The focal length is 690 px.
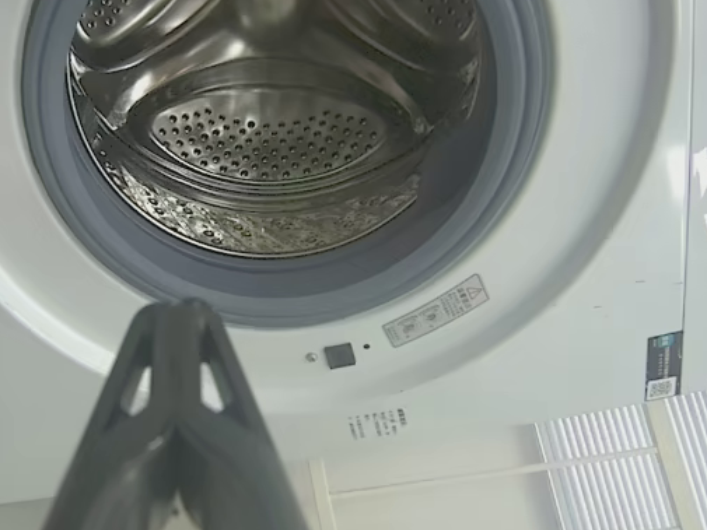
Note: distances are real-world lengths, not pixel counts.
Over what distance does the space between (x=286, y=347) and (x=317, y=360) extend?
28mm

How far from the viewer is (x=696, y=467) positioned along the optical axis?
218.4cm

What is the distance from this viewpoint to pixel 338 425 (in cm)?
58.2

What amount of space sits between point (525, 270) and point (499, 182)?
0.248 ft

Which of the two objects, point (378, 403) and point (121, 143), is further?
point (378, 403)

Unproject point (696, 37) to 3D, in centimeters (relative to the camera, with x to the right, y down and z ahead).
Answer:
(19.6, -13.3, 44.5)

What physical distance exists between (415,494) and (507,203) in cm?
179.8

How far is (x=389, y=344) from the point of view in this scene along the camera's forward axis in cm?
56.4

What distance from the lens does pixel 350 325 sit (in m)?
0.56

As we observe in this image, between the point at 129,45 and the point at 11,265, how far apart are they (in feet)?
0.62

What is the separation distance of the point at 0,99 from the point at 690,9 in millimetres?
427

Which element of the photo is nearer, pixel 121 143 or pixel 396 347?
pixel 121 143

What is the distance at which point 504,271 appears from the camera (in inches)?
20.95

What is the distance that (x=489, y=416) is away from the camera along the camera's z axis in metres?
0.58

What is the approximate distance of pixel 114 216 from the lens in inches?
19.48

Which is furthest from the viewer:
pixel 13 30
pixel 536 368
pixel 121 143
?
pixel 536 368

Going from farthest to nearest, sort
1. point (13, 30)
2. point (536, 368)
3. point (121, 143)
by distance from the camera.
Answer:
point (536, 368)
point (121, 143)
point (13, 30)

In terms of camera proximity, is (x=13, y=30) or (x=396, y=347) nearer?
(x=13, y=30)

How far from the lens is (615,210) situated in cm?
50.0

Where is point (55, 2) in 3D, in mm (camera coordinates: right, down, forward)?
(-183, -165, 400)

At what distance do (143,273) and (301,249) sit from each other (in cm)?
12.6

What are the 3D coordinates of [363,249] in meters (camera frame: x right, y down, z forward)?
(0.006, -0.012, 0.545)

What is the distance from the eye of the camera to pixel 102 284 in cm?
51.1
